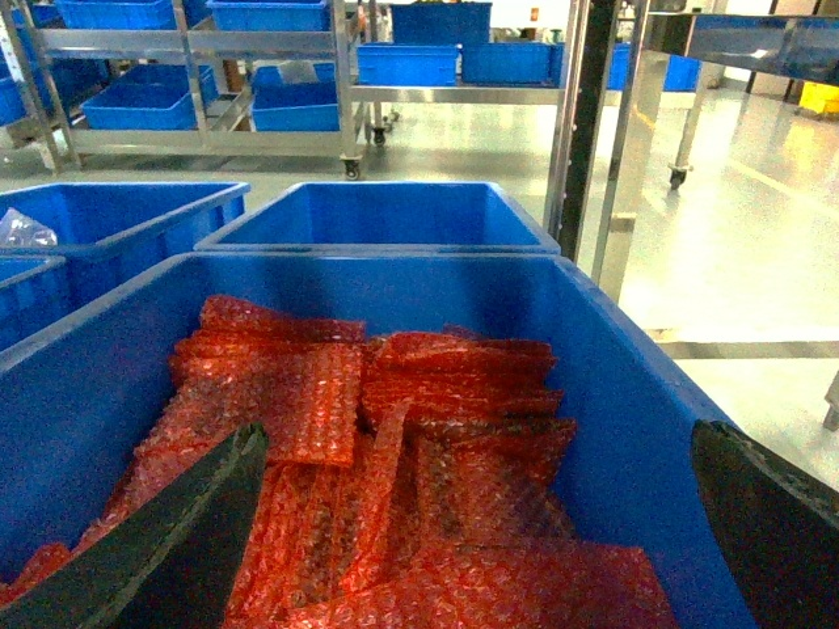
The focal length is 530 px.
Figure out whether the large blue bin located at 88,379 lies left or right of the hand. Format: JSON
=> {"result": "left"}
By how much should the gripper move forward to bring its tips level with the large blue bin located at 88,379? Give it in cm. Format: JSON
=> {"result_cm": 17.9}
